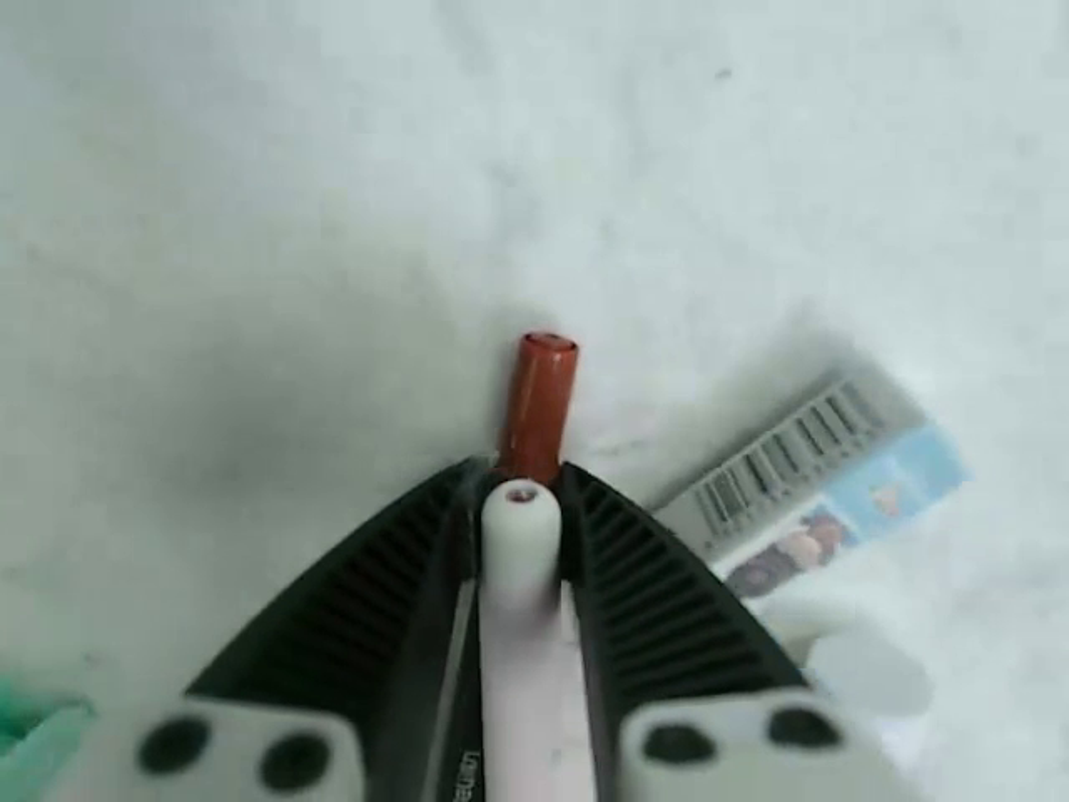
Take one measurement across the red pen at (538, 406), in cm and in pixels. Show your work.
True size ≈ 1.0 cm
Opposite edges: (508, 401), (567, 412)
Size in pixels = √((567 − 508)² + (412 − 401)²) = 60 px
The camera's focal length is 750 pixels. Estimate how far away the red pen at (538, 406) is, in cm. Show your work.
Distance from the camera = focal length × true size ÷ size in pixels = 750 × 1.0 ÷ 60 = 12.5 cm
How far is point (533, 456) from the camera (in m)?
0.128
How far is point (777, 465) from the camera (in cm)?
12.8
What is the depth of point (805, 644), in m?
0.144
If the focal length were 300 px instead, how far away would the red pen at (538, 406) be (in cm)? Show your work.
Distance from the camera = focal length × true size ÷ size in pixels = 300 × 1.0 ÷ 60 = 5.0 cm
